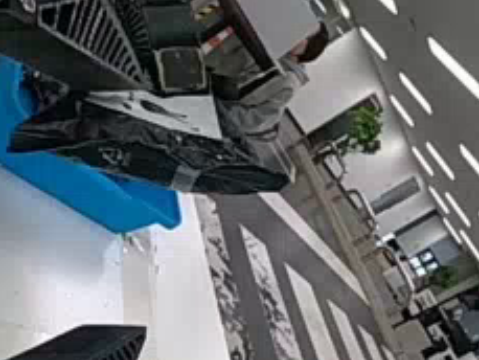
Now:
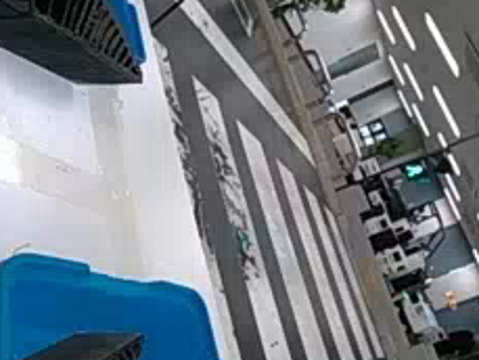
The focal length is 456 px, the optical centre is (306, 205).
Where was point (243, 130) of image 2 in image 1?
[292, 273]
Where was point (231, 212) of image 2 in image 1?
out of view
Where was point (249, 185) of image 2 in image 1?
[302, 330]
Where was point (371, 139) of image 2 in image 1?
[422, 269]
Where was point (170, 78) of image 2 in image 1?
[218, 229]
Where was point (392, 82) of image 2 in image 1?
[436, 211]
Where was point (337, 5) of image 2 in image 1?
[373, 147]
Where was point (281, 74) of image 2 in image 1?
[326, 214]
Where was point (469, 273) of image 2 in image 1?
out of view
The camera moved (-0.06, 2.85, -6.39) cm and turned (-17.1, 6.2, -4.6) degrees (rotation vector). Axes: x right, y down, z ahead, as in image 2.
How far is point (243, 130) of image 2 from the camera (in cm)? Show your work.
Same point in image 1: (292, 273)
Lens distortion: small
Corrected for the turn = (292, 273) rotated by (17.1, -6.2, 4.6) degrees = (242, 133)
Parallax in y = 133 - 130 = 3 px, too small to triangulate
Depth ≈ 413.5 cm
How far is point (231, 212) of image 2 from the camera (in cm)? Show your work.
Same point in image 1: out of view, so can't triangulate
Depth ≈ 301.0 cm
